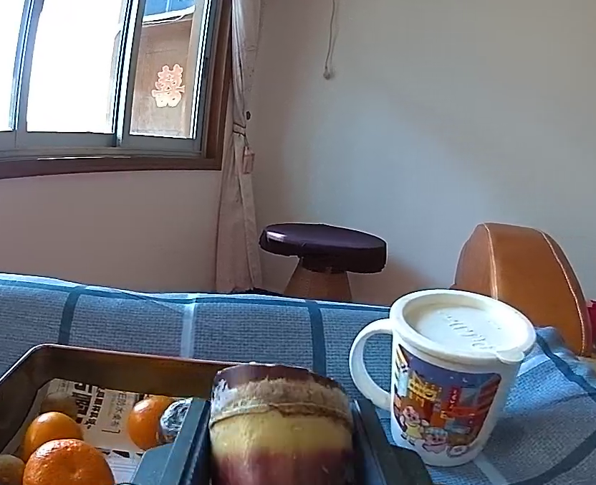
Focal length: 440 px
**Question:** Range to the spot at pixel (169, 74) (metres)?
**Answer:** 2.03

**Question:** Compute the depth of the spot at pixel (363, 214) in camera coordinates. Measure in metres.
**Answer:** 2.45

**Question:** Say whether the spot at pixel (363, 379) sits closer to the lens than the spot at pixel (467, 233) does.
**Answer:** Yes.

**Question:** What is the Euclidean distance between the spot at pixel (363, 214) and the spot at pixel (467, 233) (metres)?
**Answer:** 0.59

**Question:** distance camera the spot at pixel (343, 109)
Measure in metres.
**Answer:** 2.42

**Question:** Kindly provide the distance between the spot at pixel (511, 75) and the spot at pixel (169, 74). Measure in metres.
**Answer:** 1.77

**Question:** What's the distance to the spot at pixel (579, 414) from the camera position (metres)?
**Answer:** 0.25

